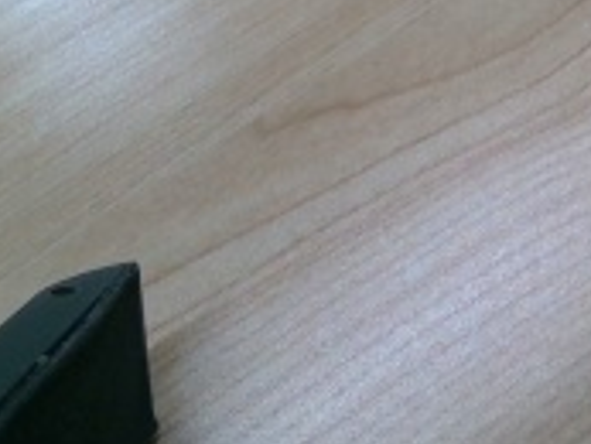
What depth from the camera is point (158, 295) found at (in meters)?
0.112

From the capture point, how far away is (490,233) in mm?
113

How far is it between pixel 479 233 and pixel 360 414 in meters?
0.034

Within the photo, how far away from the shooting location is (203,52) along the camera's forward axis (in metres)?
0.136

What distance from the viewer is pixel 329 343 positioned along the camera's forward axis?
106mm

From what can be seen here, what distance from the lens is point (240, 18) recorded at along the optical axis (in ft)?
0.459

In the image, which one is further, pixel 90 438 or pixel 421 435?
pixel 421 435

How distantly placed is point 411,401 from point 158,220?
48mm

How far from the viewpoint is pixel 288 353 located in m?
0.106

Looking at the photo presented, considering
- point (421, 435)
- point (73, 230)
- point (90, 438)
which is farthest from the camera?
point (73, 230)

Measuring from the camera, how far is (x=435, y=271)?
11.1 centimetres

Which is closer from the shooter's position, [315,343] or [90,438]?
[90,438]

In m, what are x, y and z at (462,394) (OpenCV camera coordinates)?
(0.023, 0.024, 0.100)

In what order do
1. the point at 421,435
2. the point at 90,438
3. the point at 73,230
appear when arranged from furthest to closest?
1. the point at 73,230
2. the point at 421,435
3. the point at 90,438

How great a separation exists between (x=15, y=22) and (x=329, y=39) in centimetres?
5.7

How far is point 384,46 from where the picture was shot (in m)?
0.135

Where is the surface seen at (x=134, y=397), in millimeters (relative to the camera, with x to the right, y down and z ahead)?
(-18, 21, 87)

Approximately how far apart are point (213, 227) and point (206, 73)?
0.103 feet

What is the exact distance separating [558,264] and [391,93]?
42mm

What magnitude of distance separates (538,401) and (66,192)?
0.079 m

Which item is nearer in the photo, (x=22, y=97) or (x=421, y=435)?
(x=421, y=435)

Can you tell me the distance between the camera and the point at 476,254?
0.366ft

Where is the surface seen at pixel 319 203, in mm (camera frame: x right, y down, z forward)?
(4, -3, 118)
